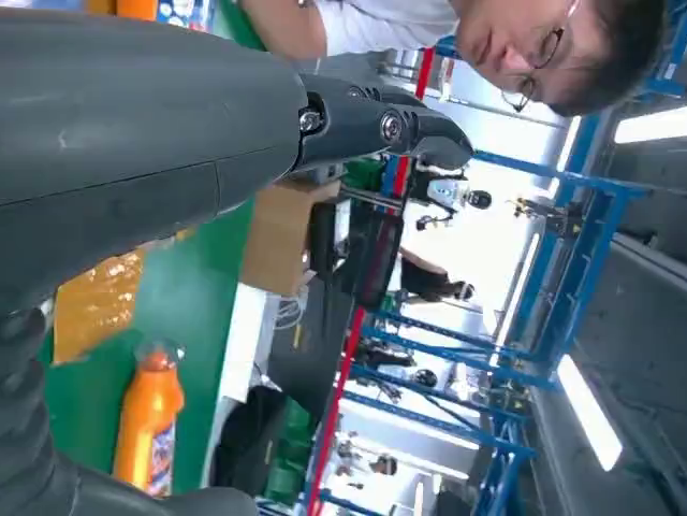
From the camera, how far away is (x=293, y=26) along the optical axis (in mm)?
692

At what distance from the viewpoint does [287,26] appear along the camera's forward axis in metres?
0.69

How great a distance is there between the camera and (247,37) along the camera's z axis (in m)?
0.68

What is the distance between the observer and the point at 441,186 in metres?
4.12

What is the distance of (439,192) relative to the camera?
4123mm

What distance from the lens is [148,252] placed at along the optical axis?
575 millimetres

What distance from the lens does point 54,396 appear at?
478 mm
